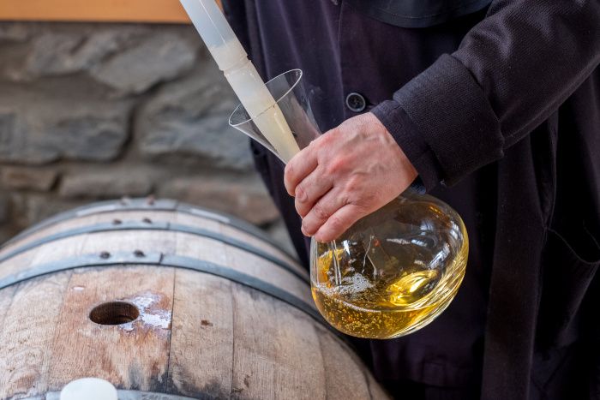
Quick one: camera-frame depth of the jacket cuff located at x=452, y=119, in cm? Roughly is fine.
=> Somewhere near 101cm.
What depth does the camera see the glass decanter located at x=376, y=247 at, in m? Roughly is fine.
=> I'd estimate 1.03m.
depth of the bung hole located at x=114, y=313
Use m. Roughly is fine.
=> Roughly 1.17m from the viewpoint.
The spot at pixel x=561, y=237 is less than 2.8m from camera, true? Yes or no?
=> yes
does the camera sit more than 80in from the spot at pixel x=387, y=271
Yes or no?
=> no
